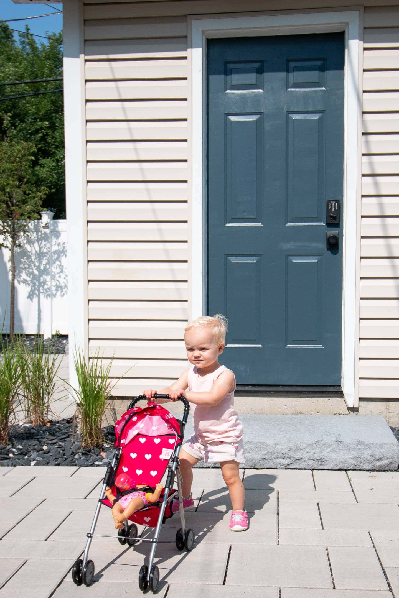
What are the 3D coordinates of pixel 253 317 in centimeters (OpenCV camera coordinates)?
(41, 14, 486)

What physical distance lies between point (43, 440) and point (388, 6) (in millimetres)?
3979

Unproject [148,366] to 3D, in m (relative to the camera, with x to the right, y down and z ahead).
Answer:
(-0.39, 0.52, 4.98)

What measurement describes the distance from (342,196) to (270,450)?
195cm

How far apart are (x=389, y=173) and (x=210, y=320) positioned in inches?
90.7

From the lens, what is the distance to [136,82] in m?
4.89

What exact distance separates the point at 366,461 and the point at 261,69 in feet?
9.51

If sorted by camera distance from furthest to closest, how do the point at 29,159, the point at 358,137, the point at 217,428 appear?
1. the point at 29,159
2. the point at 358,137
3. the point at 217,428

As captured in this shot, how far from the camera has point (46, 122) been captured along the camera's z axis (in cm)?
2132

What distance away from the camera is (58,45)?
83.4 feet

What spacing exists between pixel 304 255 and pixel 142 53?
6.37ft

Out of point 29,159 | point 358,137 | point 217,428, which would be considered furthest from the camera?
point 29,159

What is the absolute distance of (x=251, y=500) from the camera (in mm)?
3564

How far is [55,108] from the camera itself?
23.3 meters

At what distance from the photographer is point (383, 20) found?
460cm

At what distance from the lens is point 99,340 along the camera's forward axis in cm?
506

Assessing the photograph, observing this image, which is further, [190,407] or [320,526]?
[190,407]

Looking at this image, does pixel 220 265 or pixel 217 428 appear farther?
pixel 220 265

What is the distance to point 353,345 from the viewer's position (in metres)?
4.70

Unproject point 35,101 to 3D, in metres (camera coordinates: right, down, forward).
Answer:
(-5.55, -6.68, 22.00)

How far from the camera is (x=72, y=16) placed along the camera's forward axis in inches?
193

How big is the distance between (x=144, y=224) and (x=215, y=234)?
0.55m

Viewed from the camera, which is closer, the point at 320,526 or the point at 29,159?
the point at 320,526
